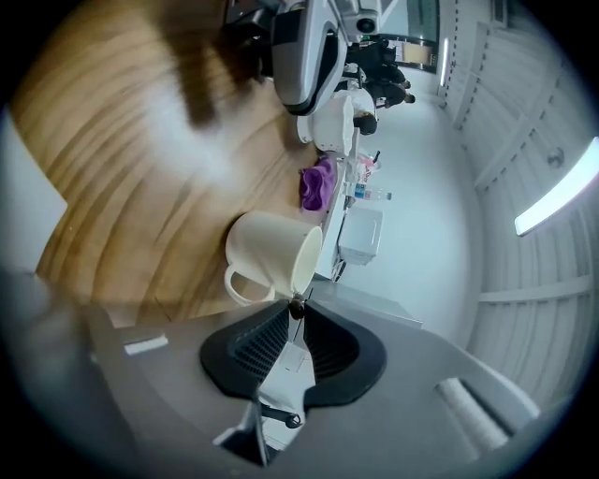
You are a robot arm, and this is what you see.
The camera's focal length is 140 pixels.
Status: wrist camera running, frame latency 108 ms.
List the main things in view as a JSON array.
["mug", "purple cloth-like item", "plastic bottle", "robot arm", "wooden table", "people", "ceiling light"]
What distance separates the spot at pixel column 296, row 306 from the camera?
~10.5 cm.
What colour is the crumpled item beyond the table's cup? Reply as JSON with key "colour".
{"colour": "purple"}
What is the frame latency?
The frame latency is 108 ms.
Compute the depth of the surface at column 378, row 194 in camera coordinates.
~53.5 cm.
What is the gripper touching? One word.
Mug
